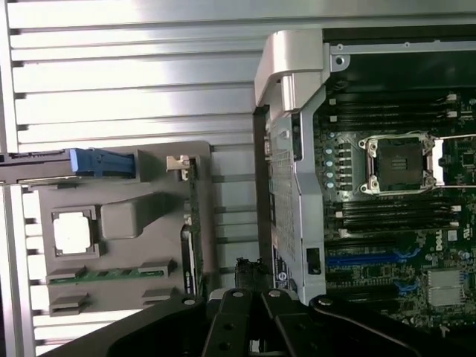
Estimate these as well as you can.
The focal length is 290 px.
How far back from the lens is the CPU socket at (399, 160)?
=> The camera is 36.3cm from the CPU socket at (399, 160).
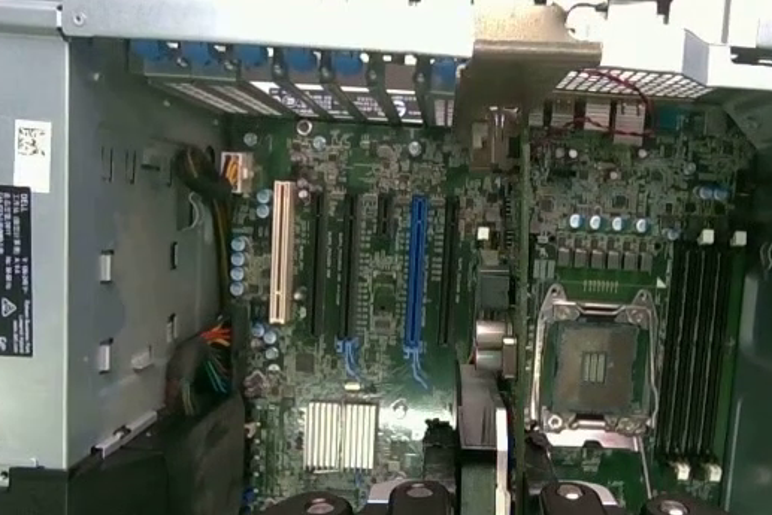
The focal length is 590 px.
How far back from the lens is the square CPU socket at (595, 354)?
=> The camera is 37.1cm from the square CPU socket at (595, 354).
